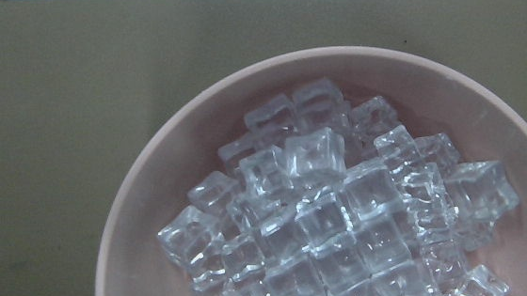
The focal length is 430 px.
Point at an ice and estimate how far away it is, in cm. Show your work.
Position in the image: (482, 193)
Edge pixels: (468, 162), (494, 221)
Span in pixels = sqrt((494 - 468)^2 + (221 - 162)^2) = 64 px
Real span ≈ 3.0 cm
Distance = focal length * real span / span in pixels = 430 * 3.0 / 64 = 20.2 cm
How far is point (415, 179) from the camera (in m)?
0.217
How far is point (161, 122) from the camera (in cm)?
27.1
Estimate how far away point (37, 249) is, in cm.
27.3
